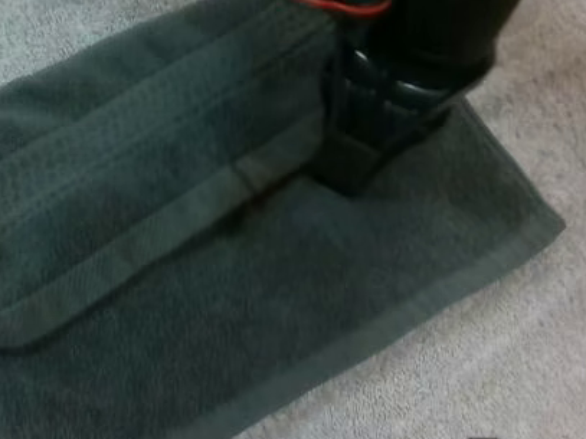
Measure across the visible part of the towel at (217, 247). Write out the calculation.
Actual size ≈ 14.2 cm
Opposite edges: (98, 44), (302, 393)
Size in pixels = √((302 − 98)² + (393 − 44)²) = 404 px
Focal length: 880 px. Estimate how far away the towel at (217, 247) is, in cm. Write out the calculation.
Distance = focal length × actual size / size in pixels = 880 × 14.2 / 404 = 30.9 cm
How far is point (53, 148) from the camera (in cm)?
29.3
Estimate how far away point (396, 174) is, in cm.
34.2
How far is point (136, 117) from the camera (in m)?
0.304
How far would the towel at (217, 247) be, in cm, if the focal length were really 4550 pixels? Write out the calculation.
Distance = focal length × actual size / size in pixels = 4550 × 14.2 / 404 = 159.9 cm
